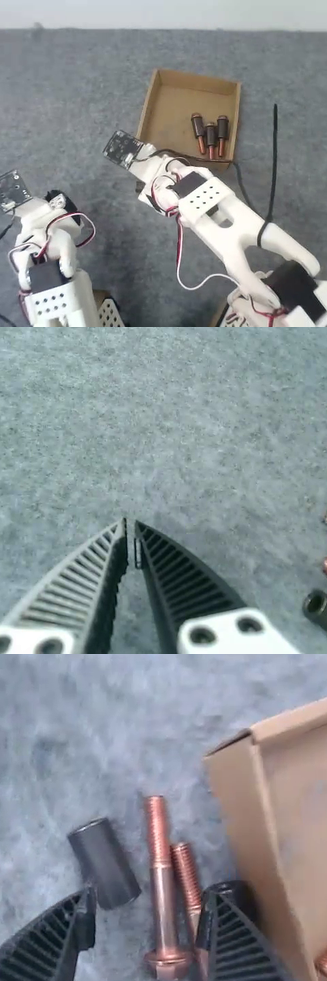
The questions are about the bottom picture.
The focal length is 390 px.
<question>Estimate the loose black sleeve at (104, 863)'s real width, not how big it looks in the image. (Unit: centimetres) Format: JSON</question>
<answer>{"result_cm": 2.0}</answer>
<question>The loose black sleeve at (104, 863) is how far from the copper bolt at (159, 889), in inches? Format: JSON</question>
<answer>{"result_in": 1.1}</answer>
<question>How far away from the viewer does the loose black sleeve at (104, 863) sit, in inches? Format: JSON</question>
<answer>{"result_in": 6.0}</answer>
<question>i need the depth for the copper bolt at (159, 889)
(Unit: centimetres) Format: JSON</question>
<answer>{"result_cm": 16.3}</answer>
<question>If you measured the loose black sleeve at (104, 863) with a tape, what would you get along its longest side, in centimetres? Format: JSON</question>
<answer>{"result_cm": 3.5}</answer>
